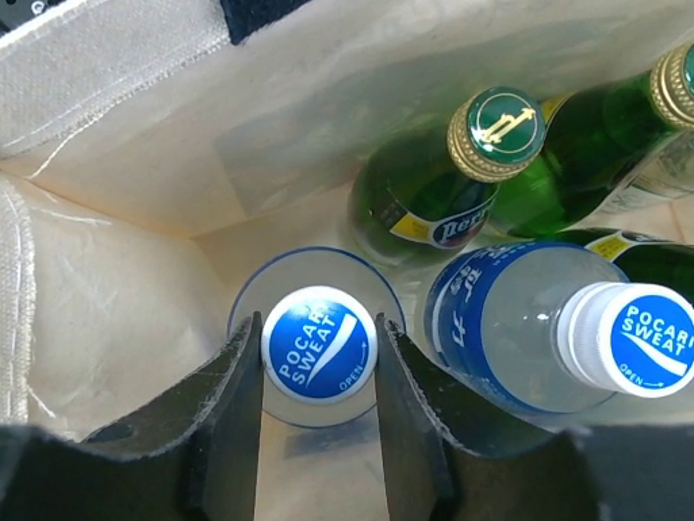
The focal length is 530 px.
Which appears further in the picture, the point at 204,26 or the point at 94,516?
the point at 204,26

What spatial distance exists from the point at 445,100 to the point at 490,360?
13.0 cm

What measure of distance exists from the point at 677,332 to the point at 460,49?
121mm

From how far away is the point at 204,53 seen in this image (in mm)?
113

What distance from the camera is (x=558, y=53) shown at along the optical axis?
0.226 m

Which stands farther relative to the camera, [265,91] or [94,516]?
[265,91]

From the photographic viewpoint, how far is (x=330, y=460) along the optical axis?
17.7cm

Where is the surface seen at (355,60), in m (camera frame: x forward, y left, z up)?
(0.175, -0.003, 0.066)

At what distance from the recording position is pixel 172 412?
0.083 m

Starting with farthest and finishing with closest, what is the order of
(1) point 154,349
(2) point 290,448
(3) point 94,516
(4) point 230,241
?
1. (4) point 230,241
2. (2) point 290,448
3. (1) point 154,349
4. (3) point 94,516

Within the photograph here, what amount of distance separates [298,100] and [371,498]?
131mm

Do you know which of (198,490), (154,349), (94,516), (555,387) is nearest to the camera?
(94,516)

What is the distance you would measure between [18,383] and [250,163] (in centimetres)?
14.0

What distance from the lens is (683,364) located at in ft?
0.454

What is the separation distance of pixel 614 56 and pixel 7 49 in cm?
24.5

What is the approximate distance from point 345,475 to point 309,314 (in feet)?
0.211

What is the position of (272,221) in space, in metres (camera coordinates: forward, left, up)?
(0.319, 0.045, 0.024)

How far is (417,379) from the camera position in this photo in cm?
9.8

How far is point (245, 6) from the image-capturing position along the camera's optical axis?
10.2 cm

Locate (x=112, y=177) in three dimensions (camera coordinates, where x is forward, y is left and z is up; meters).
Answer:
(0.143, 0.065, 0.023)

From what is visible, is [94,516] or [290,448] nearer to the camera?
[94,516]

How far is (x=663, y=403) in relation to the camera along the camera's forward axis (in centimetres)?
19.4

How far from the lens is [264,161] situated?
235 mm
